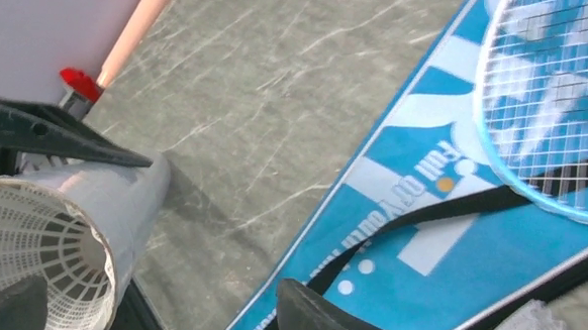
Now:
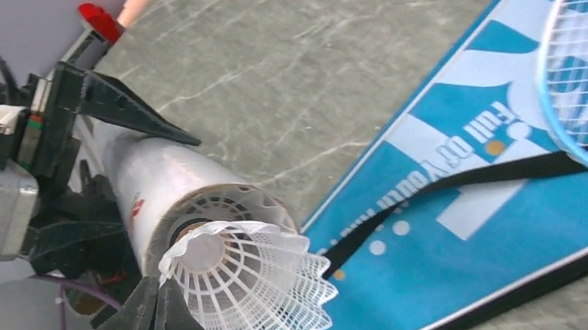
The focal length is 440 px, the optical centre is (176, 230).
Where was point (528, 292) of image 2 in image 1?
[490, 324]
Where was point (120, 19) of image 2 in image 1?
[99, 80]
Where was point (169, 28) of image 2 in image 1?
[143, 86]
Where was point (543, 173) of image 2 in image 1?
[491, 207]
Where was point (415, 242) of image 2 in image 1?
[380, 280]
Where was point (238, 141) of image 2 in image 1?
[212, 189]
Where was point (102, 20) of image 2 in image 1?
[82, 82]
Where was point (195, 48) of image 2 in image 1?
[168, 104]
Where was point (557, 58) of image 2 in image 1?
[492, 97]
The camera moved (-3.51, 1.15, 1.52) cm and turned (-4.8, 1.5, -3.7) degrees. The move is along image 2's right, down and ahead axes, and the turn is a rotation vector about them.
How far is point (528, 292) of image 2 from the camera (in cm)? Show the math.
Same point in image 1: (490, 324)
Lens distortion: small
Without the rotation = (490, 324) rotated by (4.8, -1.5, 3.7) degrees = (463, 304)
Disparity in x = 463 − 528 = -65 px
Pixels from centre = 463 − 176 = 287 px
Depth = (focal length × move right − pixels from centre × move ahead) / disparity = (440 × (-3.51) − 287 × 1.52) / (-65) = (-1544.4 − 436.24) / (-65) = -1980.64 / (-65) = 30.5 cm
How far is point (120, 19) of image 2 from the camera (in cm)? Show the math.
Same point in image 1: (99, 80)
Lens distortion: small
Without the rotation = (99, 80) rotated by (4.8, -1.5, 3.7) degrees = (96, 31)
Disparity in x = 96 − 120 = -24 px
Pixels from centre = 96 − 176 = -80 px
Depth = (focal length × move right − pixels from centre × move ahead) / disparity = (440 × (-3.51) − (-80) × 1.52) / (-24) = (-1544.4 − (-121.6)) / (-24) = -1422.8 / (-24) = 59.3 cm
